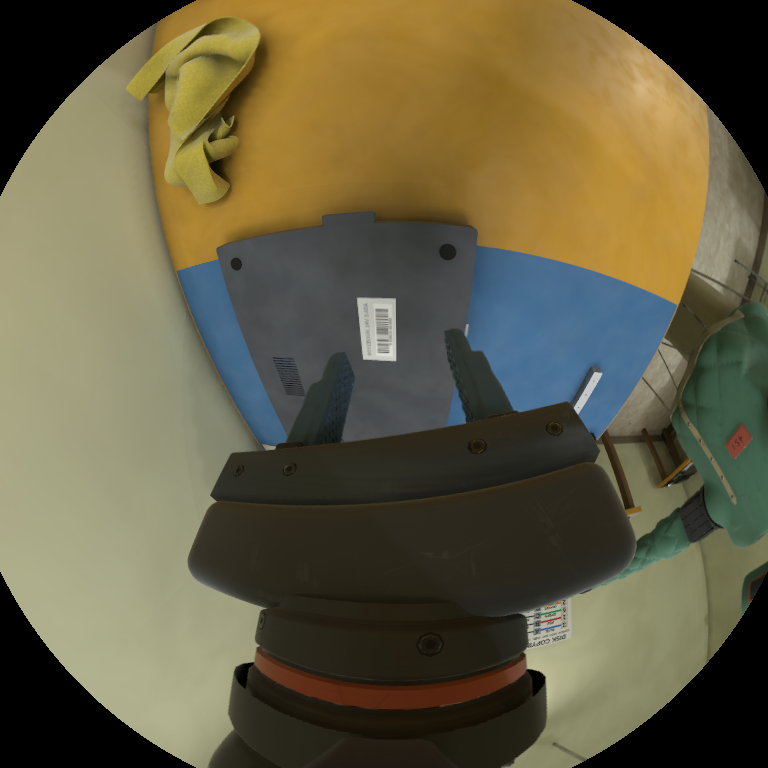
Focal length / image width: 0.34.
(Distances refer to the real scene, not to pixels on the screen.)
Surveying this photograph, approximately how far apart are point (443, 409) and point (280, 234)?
25.8 centimetres

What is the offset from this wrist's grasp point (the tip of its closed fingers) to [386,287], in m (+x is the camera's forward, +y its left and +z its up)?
(0.061, 0.006, 0.066)

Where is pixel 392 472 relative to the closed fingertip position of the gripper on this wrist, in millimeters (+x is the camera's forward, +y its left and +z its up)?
(-93, 6, -38)

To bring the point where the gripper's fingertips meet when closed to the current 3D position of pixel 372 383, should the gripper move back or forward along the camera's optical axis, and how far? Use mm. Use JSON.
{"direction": "forward", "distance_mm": 141}

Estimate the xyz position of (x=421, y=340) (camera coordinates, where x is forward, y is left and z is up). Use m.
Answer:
(0.245, -0.036, 0.042)

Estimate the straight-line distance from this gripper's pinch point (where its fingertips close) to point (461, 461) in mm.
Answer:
103

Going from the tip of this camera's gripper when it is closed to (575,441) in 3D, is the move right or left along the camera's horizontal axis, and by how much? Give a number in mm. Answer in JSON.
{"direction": "right", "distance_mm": 38}

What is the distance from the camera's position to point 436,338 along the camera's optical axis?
0.789 feet

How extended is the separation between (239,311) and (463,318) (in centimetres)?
23.5

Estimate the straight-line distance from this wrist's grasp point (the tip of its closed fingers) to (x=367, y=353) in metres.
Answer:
0.116

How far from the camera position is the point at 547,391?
29.8cm

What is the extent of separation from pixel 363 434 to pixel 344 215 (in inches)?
11.03

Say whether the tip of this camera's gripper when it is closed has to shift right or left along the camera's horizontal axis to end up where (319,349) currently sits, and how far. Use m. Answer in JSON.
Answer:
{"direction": "left", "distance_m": 0.077}

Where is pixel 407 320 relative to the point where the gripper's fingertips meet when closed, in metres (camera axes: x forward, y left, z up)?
(0.081, -0.014, 0.041)

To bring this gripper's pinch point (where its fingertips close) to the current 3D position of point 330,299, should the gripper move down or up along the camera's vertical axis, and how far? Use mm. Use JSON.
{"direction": "up", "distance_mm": 61}

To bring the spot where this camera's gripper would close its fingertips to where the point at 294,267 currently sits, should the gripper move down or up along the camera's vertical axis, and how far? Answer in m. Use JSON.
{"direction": "up", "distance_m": 0.089}

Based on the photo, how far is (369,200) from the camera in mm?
185

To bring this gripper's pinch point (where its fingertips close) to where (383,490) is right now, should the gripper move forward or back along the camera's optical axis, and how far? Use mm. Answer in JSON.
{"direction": "back", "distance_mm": 97}

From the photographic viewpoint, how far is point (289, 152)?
154 millimetres

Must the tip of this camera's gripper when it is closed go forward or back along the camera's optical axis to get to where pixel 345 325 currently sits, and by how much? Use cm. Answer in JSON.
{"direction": "forward", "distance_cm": 9.3}
